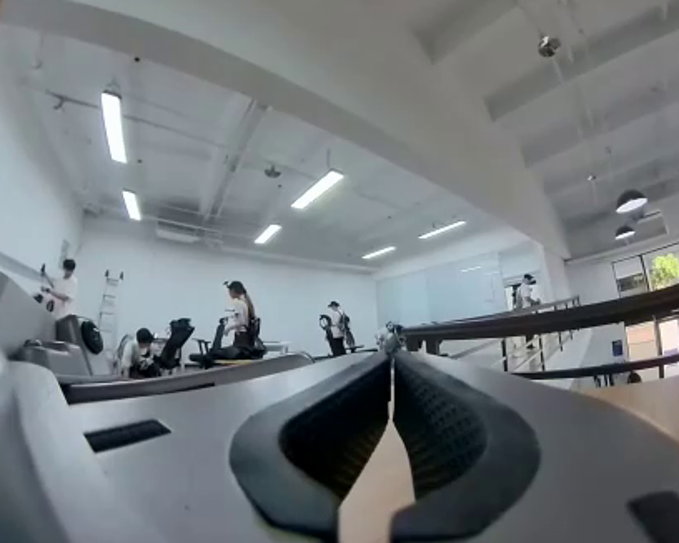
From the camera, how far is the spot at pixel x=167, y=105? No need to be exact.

Close to 8 feet.

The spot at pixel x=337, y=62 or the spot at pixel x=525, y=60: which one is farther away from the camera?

The spot at pixel x=525, y=60, I'd say.

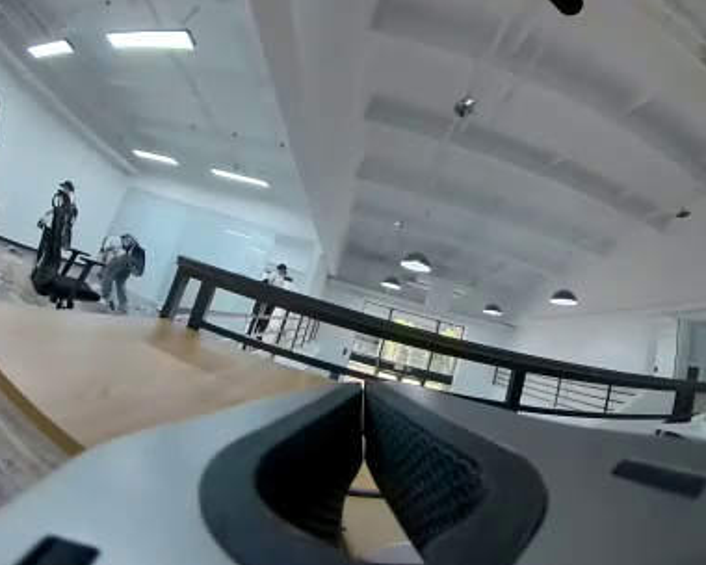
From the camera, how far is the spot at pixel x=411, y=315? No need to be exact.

Close to 22 feet.

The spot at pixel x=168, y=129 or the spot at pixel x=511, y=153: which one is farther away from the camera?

The spot at pixel x=168, y=129, I'd say.

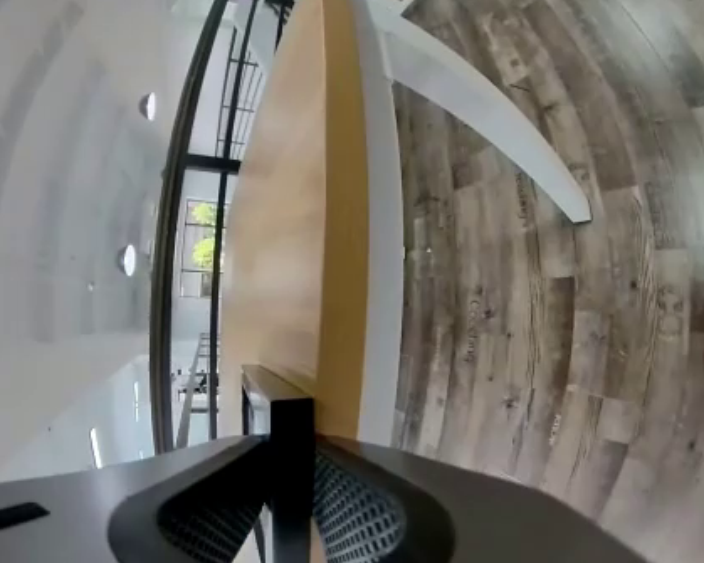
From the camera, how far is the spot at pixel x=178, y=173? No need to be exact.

Close to 3 feet.

